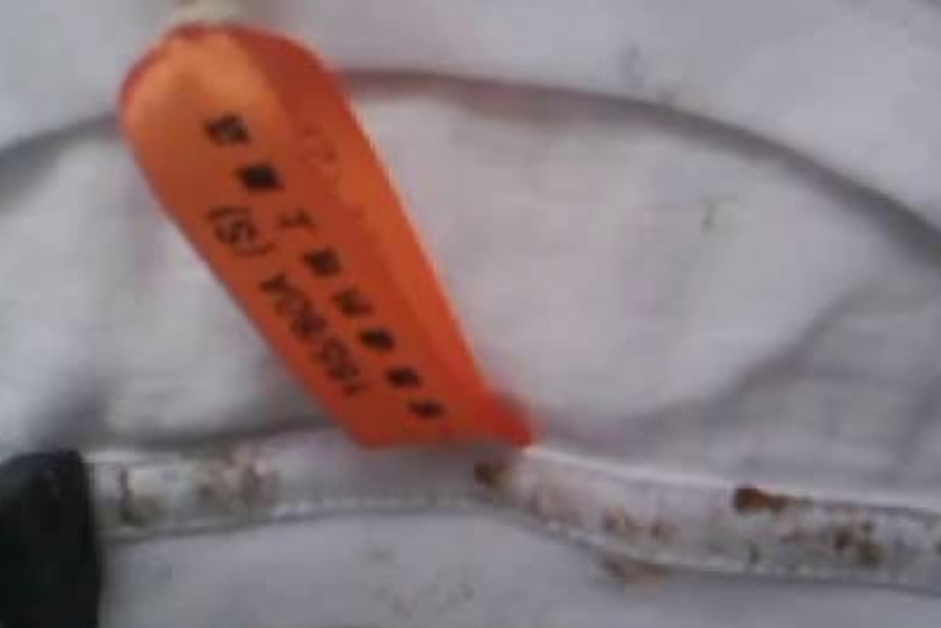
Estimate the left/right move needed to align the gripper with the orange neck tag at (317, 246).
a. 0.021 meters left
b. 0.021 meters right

a

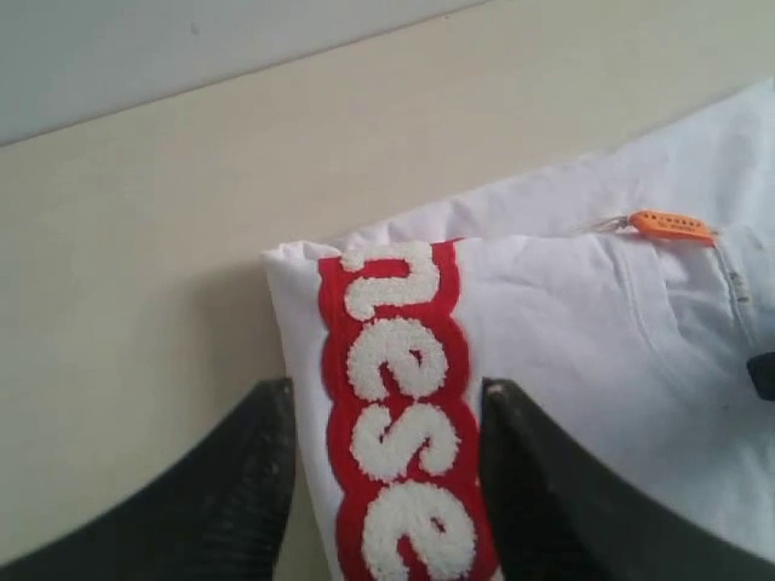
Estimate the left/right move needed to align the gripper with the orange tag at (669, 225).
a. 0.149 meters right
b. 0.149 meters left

a

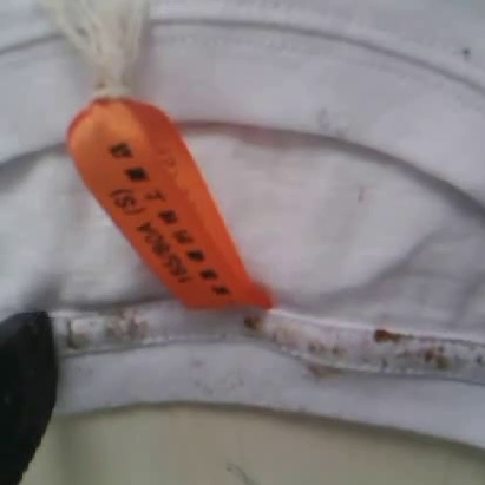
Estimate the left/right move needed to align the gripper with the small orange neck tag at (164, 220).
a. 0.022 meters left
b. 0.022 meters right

a

